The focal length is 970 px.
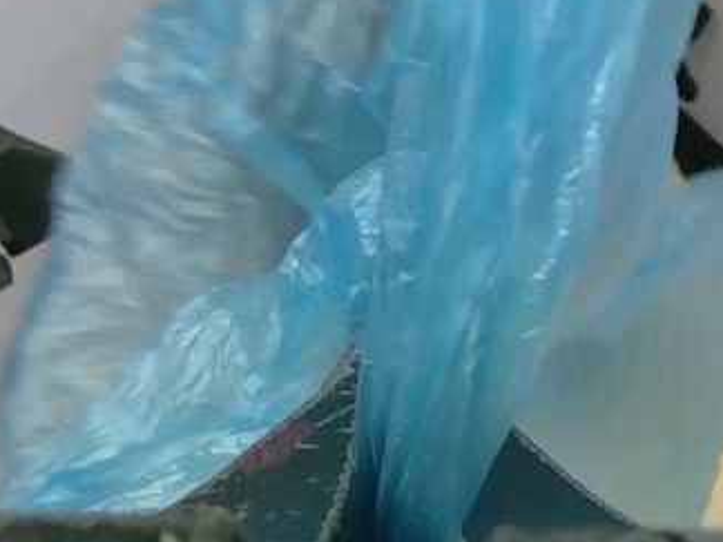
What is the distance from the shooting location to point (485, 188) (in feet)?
0.34

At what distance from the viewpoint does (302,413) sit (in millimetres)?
102

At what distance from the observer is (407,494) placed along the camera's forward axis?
8.3 centimetres

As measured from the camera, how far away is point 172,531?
0.03 meters

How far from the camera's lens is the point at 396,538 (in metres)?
0.08

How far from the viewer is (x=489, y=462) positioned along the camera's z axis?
0.290 ft

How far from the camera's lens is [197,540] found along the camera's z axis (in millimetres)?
35

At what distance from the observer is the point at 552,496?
8.0 centimetres

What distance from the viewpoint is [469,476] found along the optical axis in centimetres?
8.5
